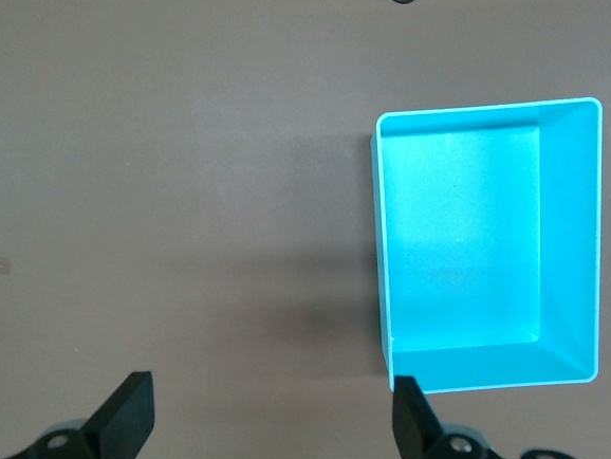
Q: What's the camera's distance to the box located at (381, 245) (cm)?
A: About 50.0 cm.
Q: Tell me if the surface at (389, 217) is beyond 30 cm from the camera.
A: Yes
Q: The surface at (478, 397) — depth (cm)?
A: About 57.2 cm.
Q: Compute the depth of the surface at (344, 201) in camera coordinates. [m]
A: Close to 0.546 m.
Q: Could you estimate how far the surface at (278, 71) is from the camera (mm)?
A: I'd say 529 mm.
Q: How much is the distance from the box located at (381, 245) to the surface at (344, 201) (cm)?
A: Around 8.4 cm, point to point.
